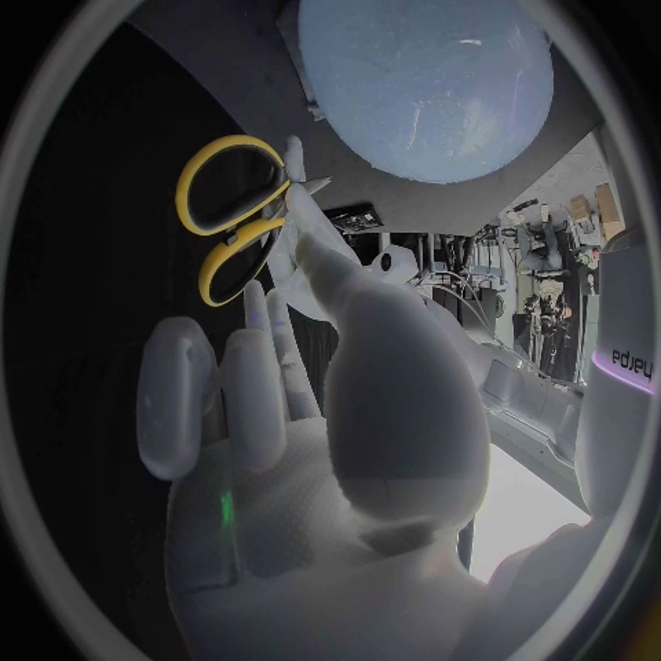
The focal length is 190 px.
Depth reading at the spot at x=453, y=205?

38.2 centimetres

I need to know which of the spot at x=373, y=156 and the spot at x=463, y=198 is farther from the camera.

the spot at x=463, y=198

what is distance of the spot at x=383, y=229 to the camera

57.6 centimetres

What depth would a depth sensor at the camera report for the spot at x=353, y=156?

29.6 centimetres

What is the Euclidean distance between the spot at x=373, y=156 and the spot at x=453, y=205?

44.5 centimetres

Tell me the distance between the camera and the spot at x=401, y=205.

43.6 centimetres

How far into the scene is the spot at x=364, y=137, counting from the camera?

9.3 centimetres

how far away is the spot at x=401, y=205 from the spot at x=364, y=137

42.2 centimetres

